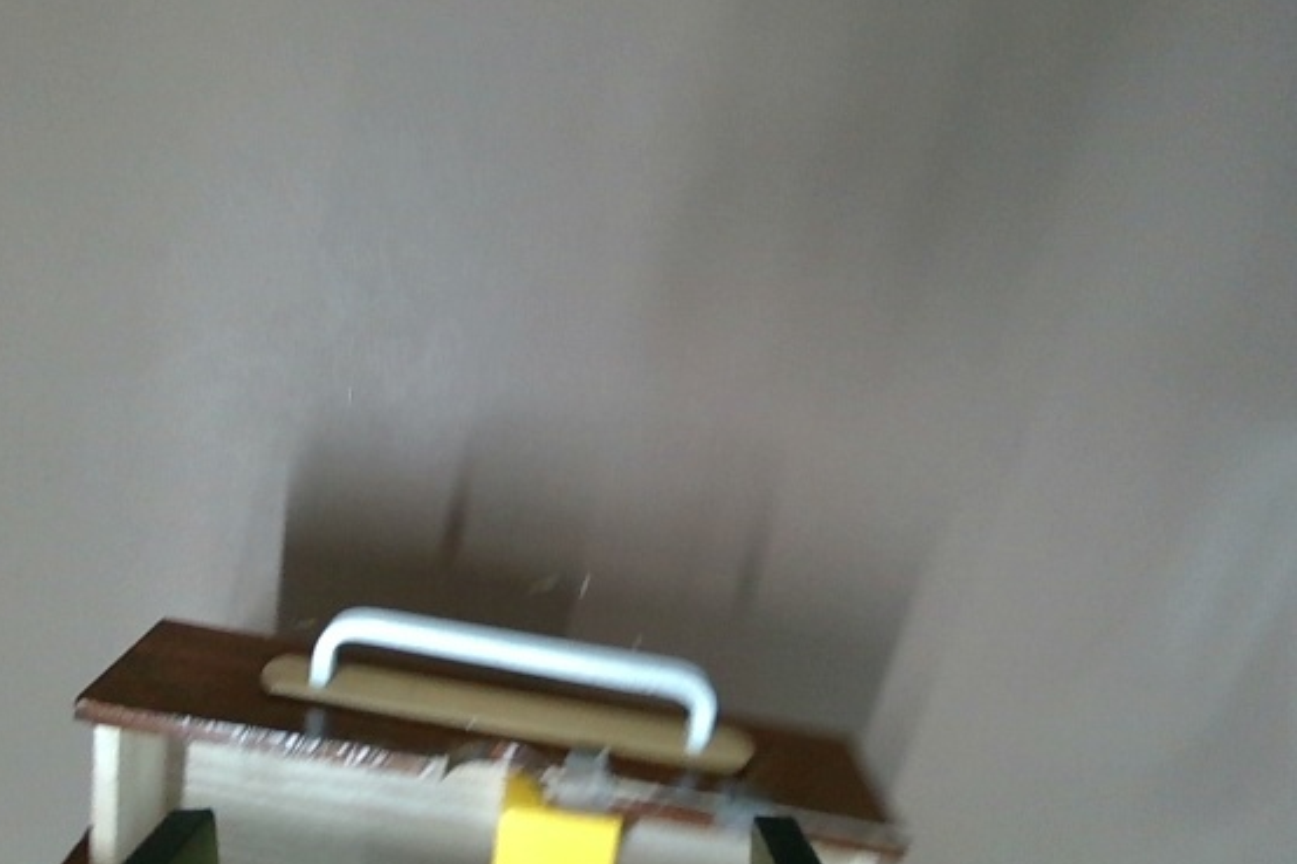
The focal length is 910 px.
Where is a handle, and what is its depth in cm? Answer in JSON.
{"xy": [516, 649], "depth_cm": 37.3}
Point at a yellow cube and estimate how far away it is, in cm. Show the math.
Location: (553, 851)
Edge pixels: (495, 840), (617, 863)
Span in pixels = sqrt((617 - 495)**2 + (863 - 840)**2) = 124 px
Real span ~ 5.3 cm
Depth = focal length * real span / span in pixels = 910 * 5.3 / 124 = 38.9 cm
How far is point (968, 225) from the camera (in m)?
0.454
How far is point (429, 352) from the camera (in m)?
0.483
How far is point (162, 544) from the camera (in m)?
0.523
